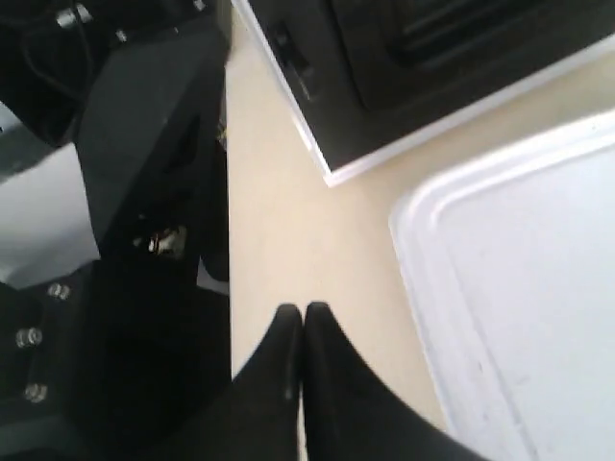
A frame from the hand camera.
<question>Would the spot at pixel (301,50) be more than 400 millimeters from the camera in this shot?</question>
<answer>Nope</answer>
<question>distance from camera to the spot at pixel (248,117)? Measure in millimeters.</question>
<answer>340 millimeters</answer>
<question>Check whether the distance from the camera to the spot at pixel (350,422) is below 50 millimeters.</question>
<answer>Nope</answer>
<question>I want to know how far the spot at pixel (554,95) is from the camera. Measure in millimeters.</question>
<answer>258 millimeters</answer>
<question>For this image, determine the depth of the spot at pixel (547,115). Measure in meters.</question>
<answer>0.253 meters</answer>
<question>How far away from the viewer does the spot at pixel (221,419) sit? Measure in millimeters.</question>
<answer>69 millimeters</answer>
